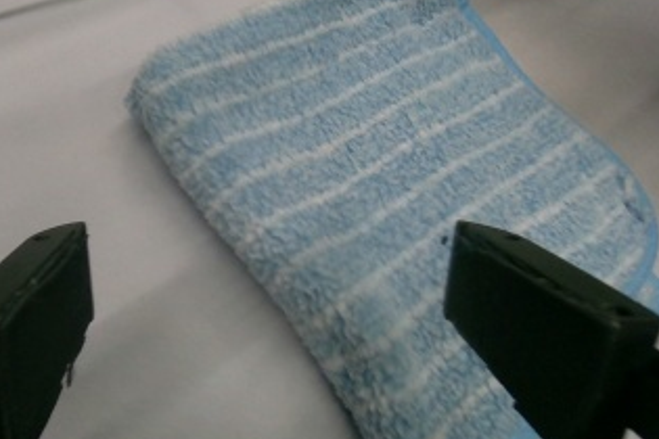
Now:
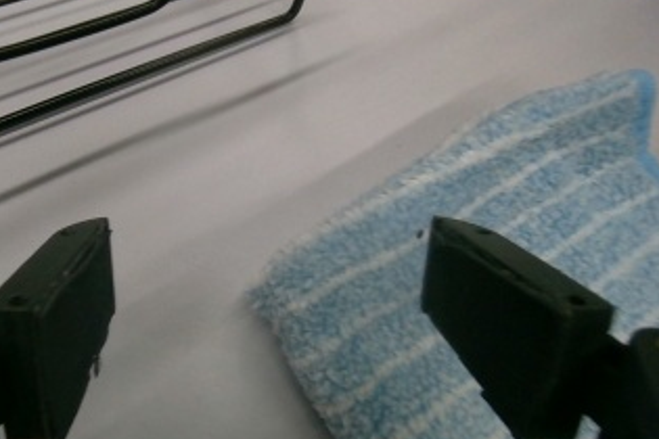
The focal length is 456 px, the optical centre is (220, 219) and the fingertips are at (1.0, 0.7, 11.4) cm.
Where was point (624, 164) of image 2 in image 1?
[450, 14]
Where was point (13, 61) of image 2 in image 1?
out of view
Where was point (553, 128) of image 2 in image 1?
out of view
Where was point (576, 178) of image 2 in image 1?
[412, 24]
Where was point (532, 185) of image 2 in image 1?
[371, 24]
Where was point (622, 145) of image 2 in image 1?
out of view
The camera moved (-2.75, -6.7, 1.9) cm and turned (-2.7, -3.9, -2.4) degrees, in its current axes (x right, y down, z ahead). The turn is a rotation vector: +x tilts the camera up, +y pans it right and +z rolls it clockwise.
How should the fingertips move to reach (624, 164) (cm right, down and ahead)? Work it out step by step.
Match in image 1: (450, 14)
Lens distortion: small
With the camera's turn undone = (450, 14) rotated by (2.7, 3.9, 2.4) degrees = (506, -10)
Shift in y = -10 − 164 = -174 px
Pixels from centre = -10 − 219 = -229 px
Depth = (focal length × move down − pixels from centre × move ahead) / shift = (456 × (-6.7) − (-229) × 1.9) / (-174) = (-3055.2 − (-435.1)) / (-174) = -2620.1 / (-174) = 15.1 cm
Right of the camera = (x − centre x) × depth / focal length = (624 − 220) × 15.1 / 456 = 13.4 cm
Down from the camera = (y − centre y) × depth / focal length = (164 − 219) × 15.1 / 456 = -1.8 cm
From the fingertips = (right, down, depth) − fingertips = (13.4, -1.8, 15.1) − (1.0, 0.7, 11.4) = (12.4, -2.5, 3.7) cm
Would closing now pinch that exact spot? no
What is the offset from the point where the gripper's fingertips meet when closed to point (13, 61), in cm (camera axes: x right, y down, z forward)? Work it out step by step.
Match in image 1: out of view, so can't triangulate
Estimated depth ≈ 17.1 cm
Right of the camera = (x − centre x) × depth / focal length = (13 − 220) × 17.1 / 456 = -7.8 cm
Down from the camera = (y − centre y) × depth / focal length = (61 − 219) × 17.1 / 456 = -5.9 cm
From the fingertips = (right, down, depth) − fingertips = (-7.8, -5.9, 17.1) − (1.0, 0.7, 11.4) = (-8.8, -6.6, 5.7) cm
Would closing now pinch that exact spot? no
